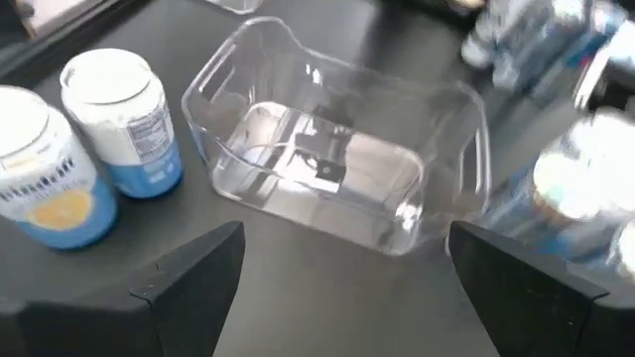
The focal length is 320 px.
Operator: What's the biggest dimension of the can located at x=113, y=95?
Robot: The longest measurement of the can located at x=113, y=95 is around 12.5 cm.
Operator: Would a 10 cm slot accommodate the can located at x=113, y=95 widthwise?
Robot: yes
Operator: camera to the can located at x=113, y=95 distance pls
Robot: The can located at x=113, y=95 appears at a camera distance of 21.4 cm.
